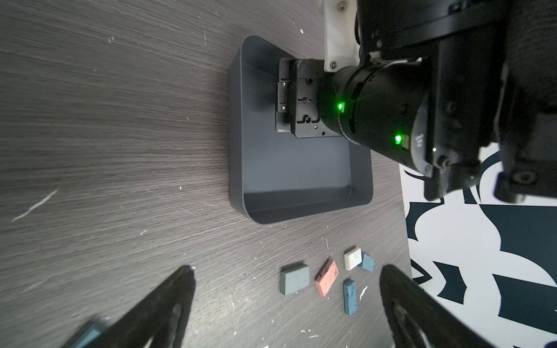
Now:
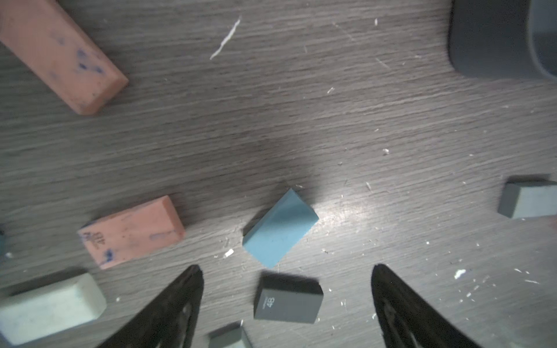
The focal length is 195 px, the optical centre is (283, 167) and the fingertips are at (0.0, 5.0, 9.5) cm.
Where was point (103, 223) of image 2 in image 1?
out of view
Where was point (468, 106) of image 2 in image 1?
[248, 229]
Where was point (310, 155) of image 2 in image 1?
[120, 286]
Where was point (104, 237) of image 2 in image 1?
out of view
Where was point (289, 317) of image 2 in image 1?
out of view
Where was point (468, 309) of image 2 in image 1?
out of view
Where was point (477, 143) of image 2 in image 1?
[258, 250]
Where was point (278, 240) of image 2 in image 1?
out of view
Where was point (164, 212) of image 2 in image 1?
out of view
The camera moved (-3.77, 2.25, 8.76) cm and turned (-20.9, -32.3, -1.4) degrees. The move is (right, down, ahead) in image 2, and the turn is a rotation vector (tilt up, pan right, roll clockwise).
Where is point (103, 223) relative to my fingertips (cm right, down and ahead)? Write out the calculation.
In image 1: out of view, so can't triangulate
Estimated depth ~ 10.1 cm
Right of the camera ~ -9.4 cm
Down from the camera ~ 2.7 cm
From the fingertips = (right, down, depth) - fingertips = (-9.4, 2.7, 10.1) - (0.0, 5.0, 9.5) = (-9.4, -2.3, 0.6) cm
Is that point where the fingertips would close? no
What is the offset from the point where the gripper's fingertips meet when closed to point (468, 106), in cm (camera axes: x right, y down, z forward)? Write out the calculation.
In image 1: (248, 229)
Lens distortion: small
With the camera's turn undone = (248, 229) rotated by (20.9, 32.3, 1.4) degrees = (362, 156)
Parallax in x = 362 - 468 = -106 px
Pixels from centre = 362 - 283 = 79 px
Depth = (focal length * move right - pixels from centre * move ahead) / parallax = (195 * (-3.77) - 79 * 8.76) / (-106) = (-735.15 - 692.04) / (-106) = -1427.19 / (-106) = 13.5 cm
Right of the camera ~ 12.8 cm
Down from the camera ~ -4.0 cm
From the fingertips = (right, down, depth) - fingertips = (12.8, -4.0, 13.5) - (0.0, 5.0, 9.5) = (12.8, -9.0, 4.0) cm
Is that point where the fingertips would close? no
